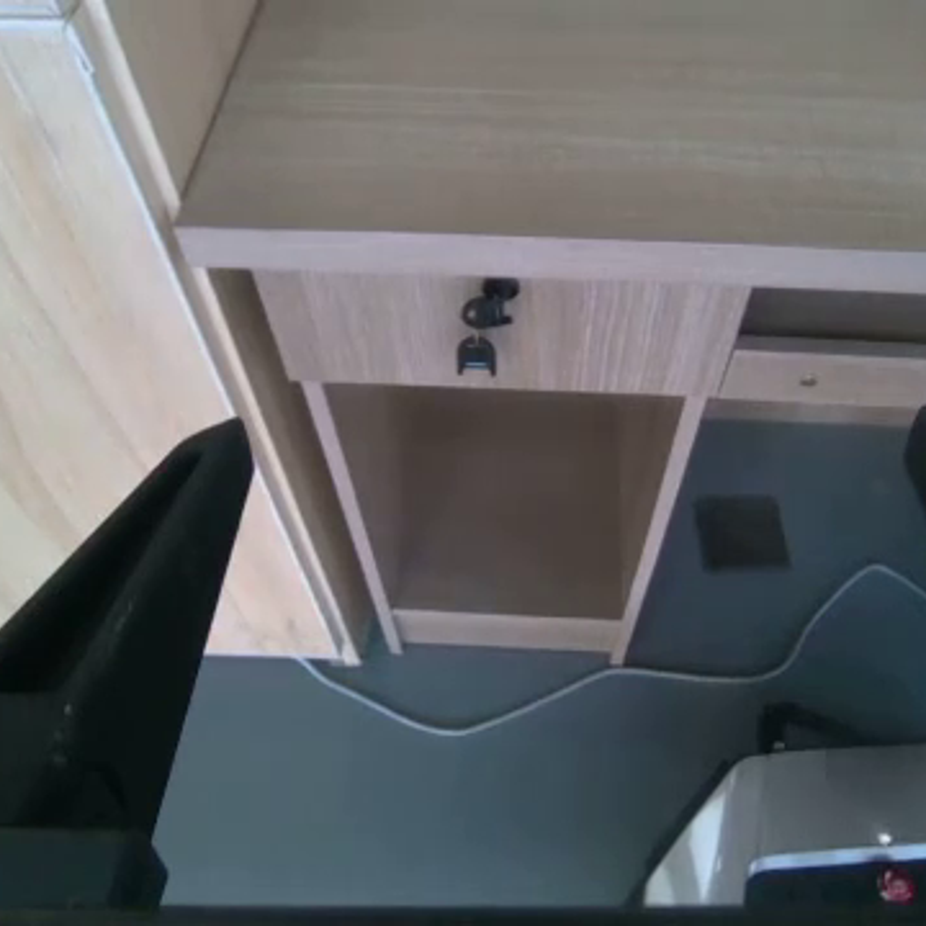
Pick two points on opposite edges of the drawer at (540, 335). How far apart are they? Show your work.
Physical size ≈ 26.9 cm
Edge pixels: (274, 328), (735, 341)
Size in pixels = √((735 − 274)² + (341 − 328)²) = 461 px
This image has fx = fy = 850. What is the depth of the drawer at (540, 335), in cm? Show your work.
Distance from the camera = focal length × physical size / size in pixels = 850 × 26.9 / 461 = 49.6 cm
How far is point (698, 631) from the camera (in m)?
1.002
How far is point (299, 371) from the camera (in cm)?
53.2
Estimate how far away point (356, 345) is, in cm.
50.9
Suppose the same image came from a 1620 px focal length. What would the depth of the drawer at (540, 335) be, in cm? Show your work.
Distance from the camera = focal length × physical size / size in pixels = 1620 × 26.9 / 461 = 94.5 cm
